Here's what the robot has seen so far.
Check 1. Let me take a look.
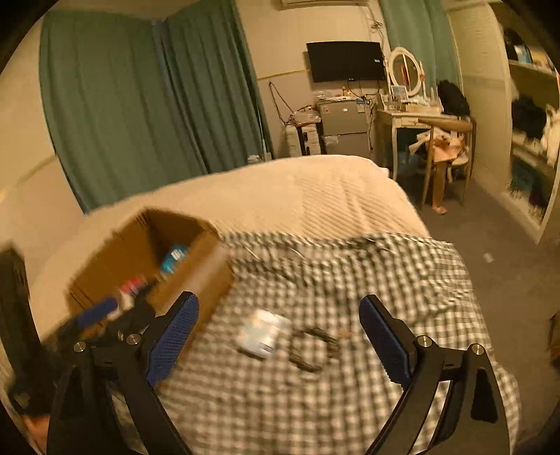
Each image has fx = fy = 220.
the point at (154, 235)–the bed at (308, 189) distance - 38.1 centimetres
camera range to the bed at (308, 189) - 51.6 centimetres
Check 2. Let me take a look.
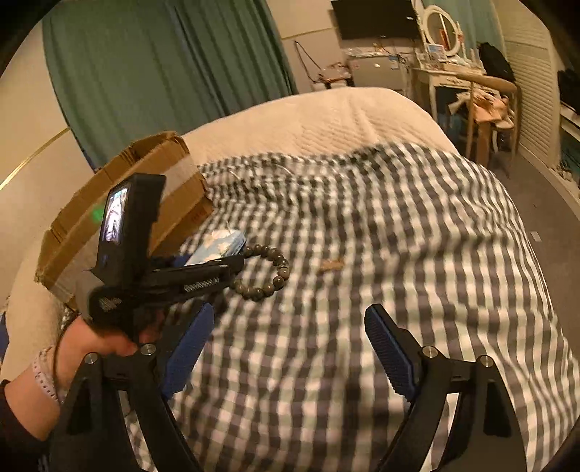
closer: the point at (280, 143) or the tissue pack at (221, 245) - the tissue pack at (221, 245)
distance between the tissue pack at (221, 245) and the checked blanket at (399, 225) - 18.9 centimetres
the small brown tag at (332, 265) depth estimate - 22.5 centimetres
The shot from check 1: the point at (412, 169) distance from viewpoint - 173.9 centimetres
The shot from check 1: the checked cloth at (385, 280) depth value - 32.0 centimetres
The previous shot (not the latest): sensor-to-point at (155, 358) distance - 6.1 centimetres
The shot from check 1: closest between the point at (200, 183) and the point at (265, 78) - the point at (200, 183)
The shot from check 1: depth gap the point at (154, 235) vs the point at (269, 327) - 13.6 centimetres
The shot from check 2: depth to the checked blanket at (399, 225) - 20.1 centimetres
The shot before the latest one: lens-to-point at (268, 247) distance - 43.2 centimetres
